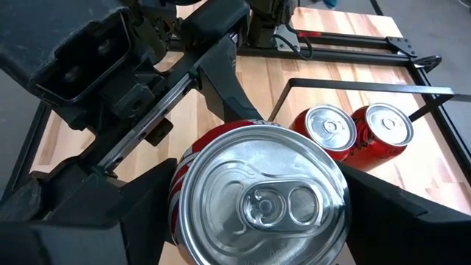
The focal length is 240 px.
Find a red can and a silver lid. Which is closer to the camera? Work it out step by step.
Red can: at (385, 129), depth ~ 24.6 cm
Silver lid: at (266, 202), depth ~ 8.4 cm
Depths: 8.4 < 24.6
Answer: silver lid
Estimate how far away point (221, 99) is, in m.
0.14
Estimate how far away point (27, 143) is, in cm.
34.7
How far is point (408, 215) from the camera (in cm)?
6.1
